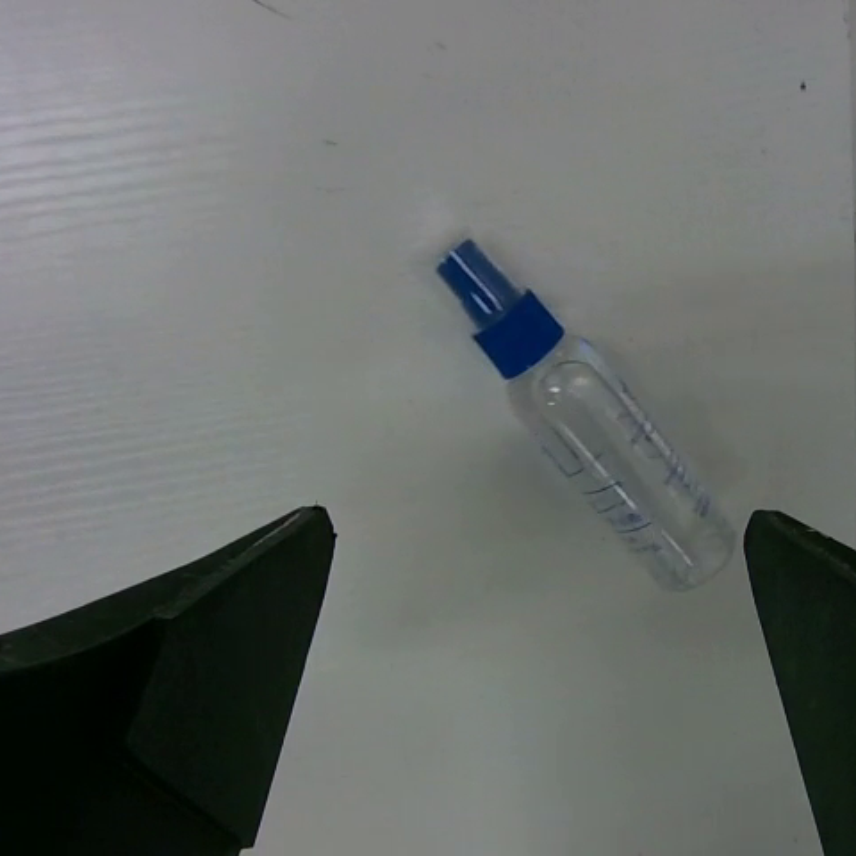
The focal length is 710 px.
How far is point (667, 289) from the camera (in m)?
0.234
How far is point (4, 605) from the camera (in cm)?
20.6
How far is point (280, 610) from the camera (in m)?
0.122
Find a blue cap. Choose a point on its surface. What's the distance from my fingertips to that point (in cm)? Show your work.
Where the fingertips would meet: pixel (534, 523), depth ≈ 14.9 cm
Blue cap: pixel (518, 330), depth ≈ 20.2 cm
Ahead = object depth - fingertip depth = 20.2 - 14.9 = 5.3 cm
Right of the fingertips ≈ -0.5 cm
Down from the fingertips ≈ -4.8 cm
Straight-line distance = √(ahead² + right² + down²) = √(5.3² + (-0.5)² + (-4.8)²) = 7.2 cm
